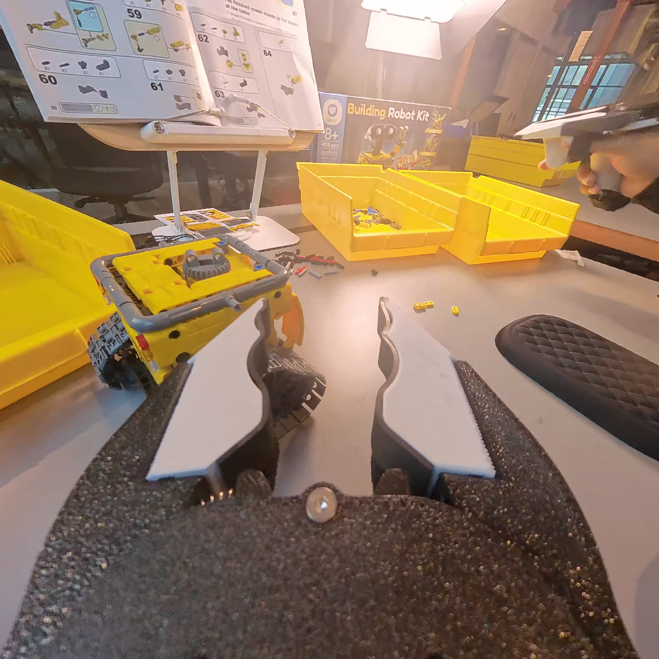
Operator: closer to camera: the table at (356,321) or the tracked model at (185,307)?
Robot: The tracked model
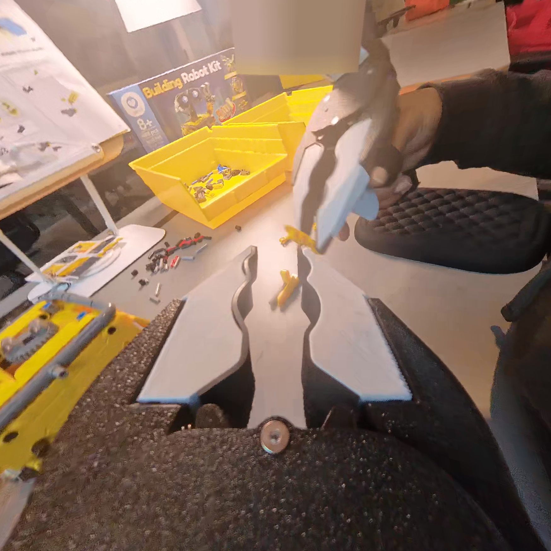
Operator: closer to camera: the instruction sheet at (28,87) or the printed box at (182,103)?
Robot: The instruction sheet
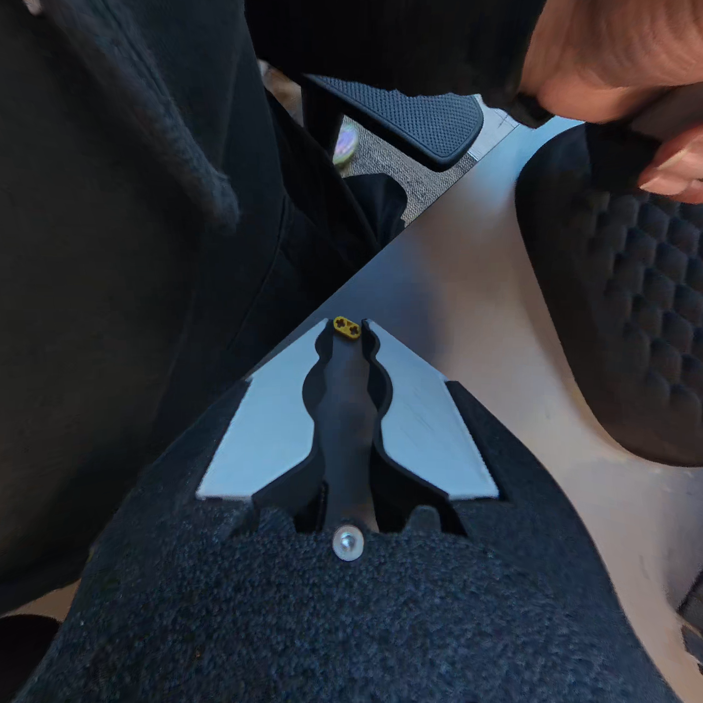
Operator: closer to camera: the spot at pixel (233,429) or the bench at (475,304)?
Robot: The spot at pixel (233,429)
